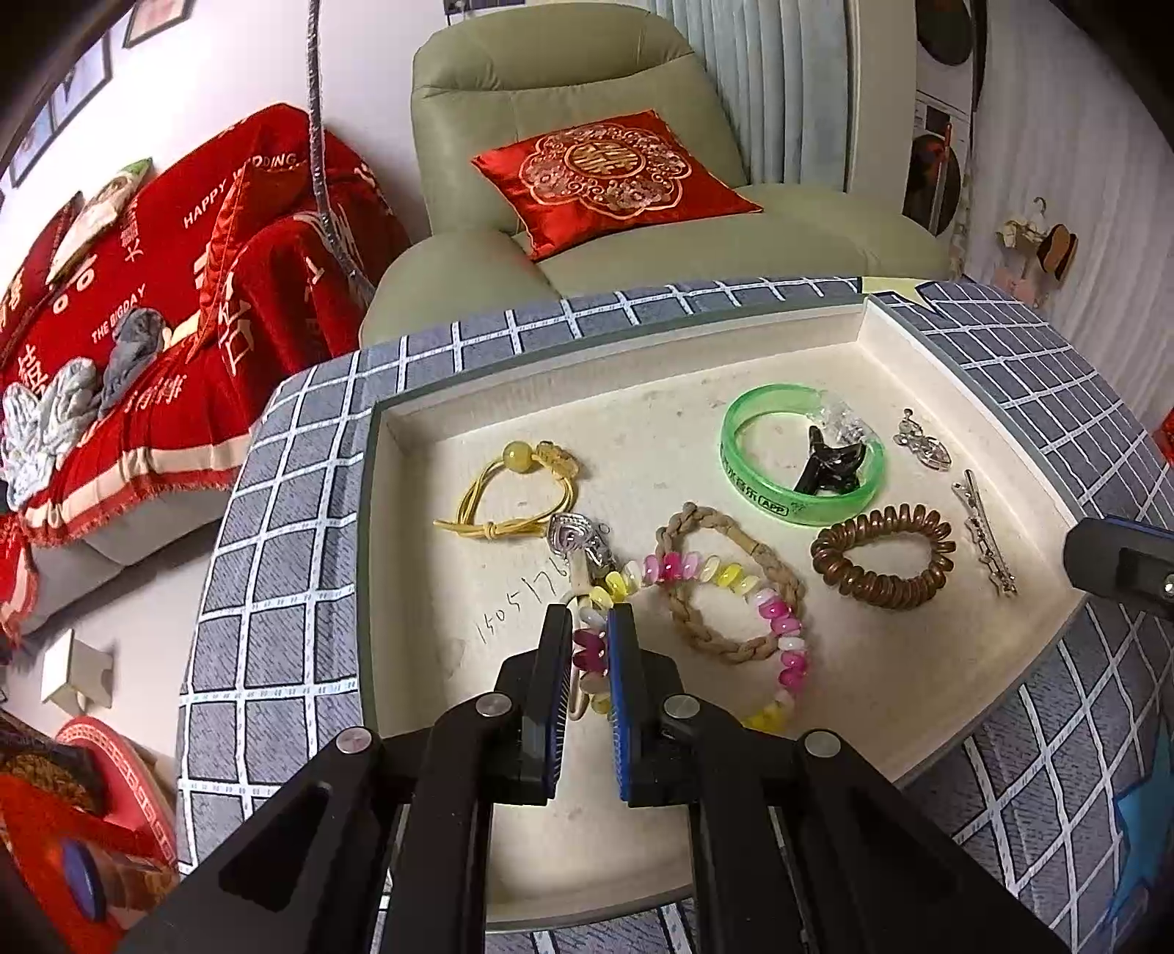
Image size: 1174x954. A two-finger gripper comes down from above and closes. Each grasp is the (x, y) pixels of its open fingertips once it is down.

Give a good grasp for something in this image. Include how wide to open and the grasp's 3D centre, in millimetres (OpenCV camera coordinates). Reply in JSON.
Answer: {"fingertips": [[508, 570], [578, 441]], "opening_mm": 69, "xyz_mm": [-19, -1, 183]}

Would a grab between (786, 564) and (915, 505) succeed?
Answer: Yes

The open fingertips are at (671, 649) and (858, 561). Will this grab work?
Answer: No

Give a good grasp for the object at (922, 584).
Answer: [[707, 467], [886, 465]]

